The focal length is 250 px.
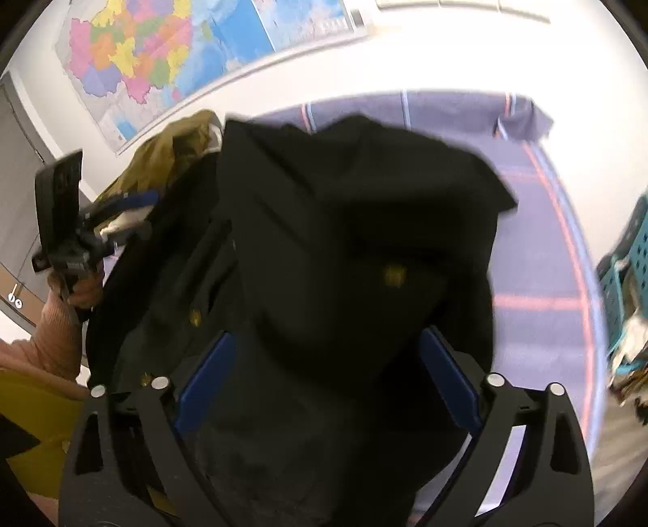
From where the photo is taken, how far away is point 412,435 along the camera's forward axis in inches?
4.38

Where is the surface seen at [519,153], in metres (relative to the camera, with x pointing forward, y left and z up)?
(0.209, -0.240, 0.136)

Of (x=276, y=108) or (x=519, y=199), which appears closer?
(x=519, y=199)

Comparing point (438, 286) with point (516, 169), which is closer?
point (438, 286)

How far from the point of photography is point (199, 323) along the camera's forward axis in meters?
0.222

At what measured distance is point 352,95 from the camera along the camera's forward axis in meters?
0.285

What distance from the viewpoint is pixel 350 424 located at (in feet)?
0.411

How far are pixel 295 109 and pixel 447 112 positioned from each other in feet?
0.735

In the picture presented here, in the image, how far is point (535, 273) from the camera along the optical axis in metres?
0.138

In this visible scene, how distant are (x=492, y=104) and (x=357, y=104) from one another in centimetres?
18.3

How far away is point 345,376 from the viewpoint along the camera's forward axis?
13.9 cm

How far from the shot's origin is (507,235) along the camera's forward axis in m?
0.165

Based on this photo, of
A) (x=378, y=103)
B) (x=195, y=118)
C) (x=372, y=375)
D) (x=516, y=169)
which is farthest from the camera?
(x=195, y=118)

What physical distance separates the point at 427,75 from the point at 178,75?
1.570ft

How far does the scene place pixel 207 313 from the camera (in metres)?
0.225

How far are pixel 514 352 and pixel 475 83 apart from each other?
0.972 feet

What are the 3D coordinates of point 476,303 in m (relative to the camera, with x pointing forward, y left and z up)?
(0.138, -0.100, -0.025)
